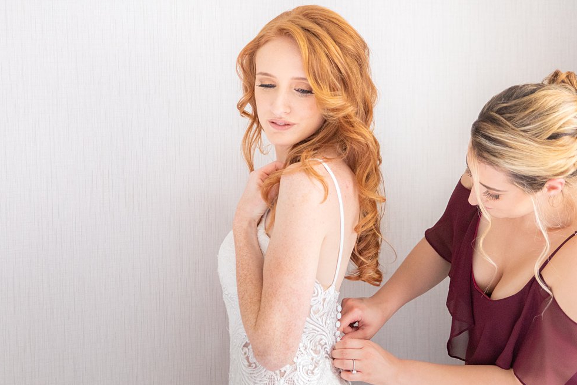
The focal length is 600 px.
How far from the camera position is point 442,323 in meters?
1.84

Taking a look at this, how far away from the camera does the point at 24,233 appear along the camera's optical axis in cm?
174

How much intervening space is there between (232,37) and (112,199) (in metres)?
0.58

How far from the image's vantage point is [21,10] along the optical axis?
1.71 meters

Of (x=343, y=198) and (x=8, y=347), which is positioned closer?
(x=343, y=198)

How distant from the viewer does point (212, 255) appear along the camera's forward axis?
5.89ft

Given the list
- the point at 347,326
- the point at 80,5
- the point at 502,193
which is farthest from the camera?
the point at 80,5

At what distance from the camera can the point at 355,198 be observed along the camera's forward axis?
1.29m

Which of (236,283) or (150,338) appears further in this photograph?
(150,338)

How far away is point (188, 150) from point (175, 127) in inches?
2.9

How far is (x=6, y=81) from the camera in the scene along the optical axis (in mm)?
1714

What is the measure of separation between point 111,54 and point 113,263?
0.59 m

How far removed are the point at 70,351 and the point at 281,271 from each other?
2.96 feet

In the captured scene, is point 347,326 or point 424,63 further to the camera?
point 424,63

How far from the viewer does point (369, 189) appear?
4.31 ft

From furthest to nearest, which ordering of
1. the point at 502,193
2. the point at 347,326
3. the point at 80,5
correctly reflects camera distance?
the point at 80,5 > the point at 347,326 > the point at 502,193

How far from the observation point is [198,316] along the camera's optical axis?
180cm

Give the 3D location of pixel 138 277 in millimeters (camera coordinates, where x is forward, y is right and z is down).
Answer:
(1770, -431, 249)

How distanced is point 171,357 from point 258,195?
73cm

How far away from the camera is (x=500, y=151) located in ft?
3.59

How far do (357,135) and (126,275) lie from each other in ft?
2.80

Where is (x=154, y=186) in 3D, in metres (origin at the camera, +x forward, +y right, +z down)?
(1.76, -0.38, -0.02)

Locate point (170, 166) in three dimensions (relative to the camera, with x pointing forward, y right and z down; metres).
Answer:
(1.76, -0.34, -0.07)
